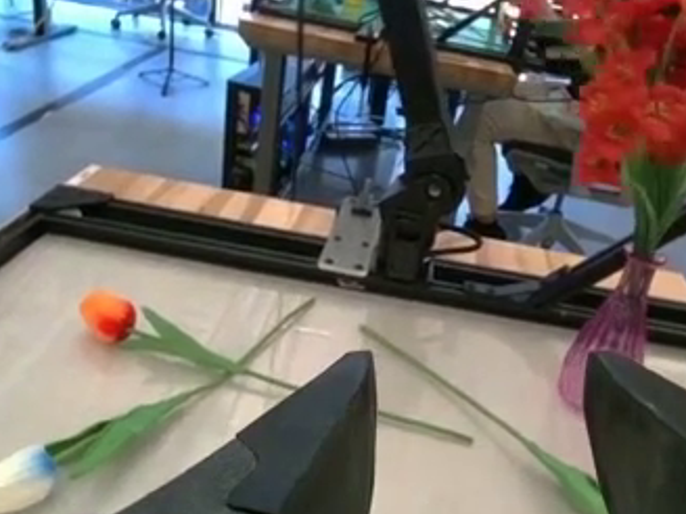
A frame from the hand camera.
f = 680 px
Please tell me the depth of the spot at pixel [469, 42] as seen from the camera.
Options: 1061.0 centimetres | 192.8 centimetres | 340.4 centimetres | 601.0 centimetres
192.8 centimetres
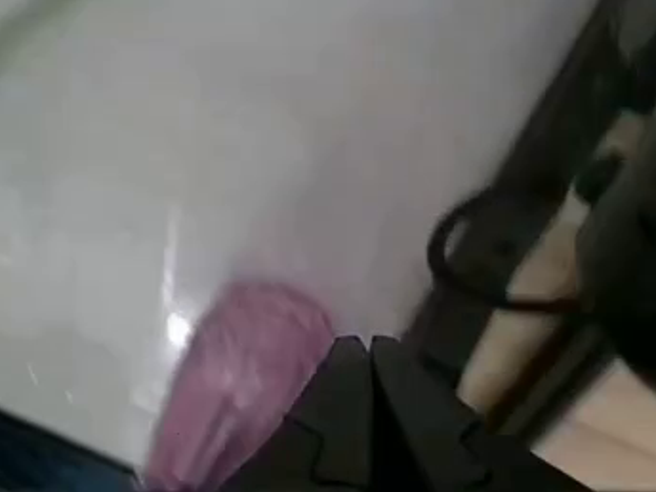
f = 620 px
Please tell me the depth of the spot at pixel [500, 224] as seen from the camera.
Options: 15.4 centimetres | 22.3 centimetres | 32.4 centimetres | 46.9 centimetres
22.3 centimetres
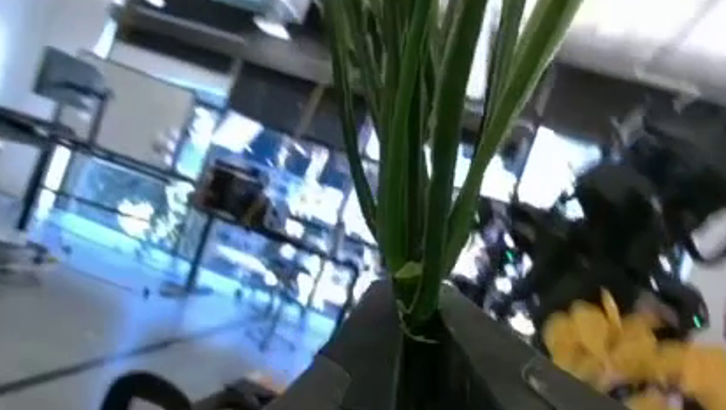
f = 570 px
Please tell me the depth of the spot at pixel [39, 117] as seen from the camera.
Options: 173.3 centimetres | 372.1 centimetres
372.1 centimetres
